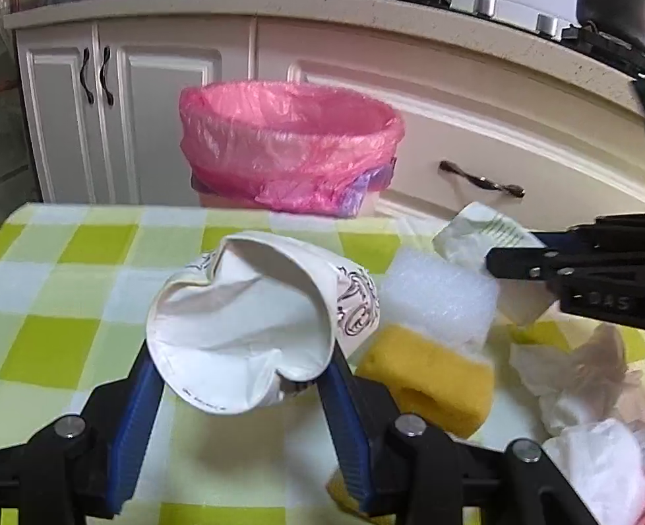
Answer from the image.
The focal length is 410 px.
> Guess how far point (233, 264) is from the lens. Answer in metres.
0.104 metres.
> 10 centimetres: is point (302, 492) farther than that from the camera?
Yes.
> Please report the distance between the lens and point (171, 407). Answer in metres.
0.194 metres.
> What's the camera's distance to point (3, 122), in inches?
37.3 inches.
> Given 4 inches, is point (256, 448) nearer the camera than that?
No.
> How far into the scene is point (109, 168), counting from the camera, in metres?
0.837 metres.
